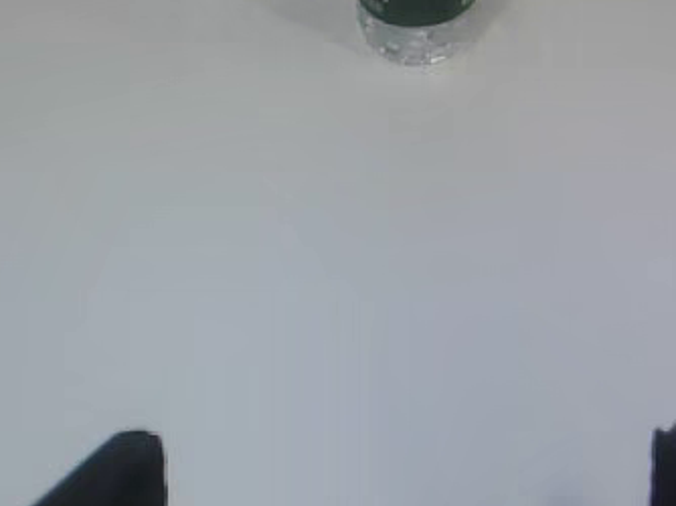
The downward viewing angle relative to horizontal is 52 degrees.
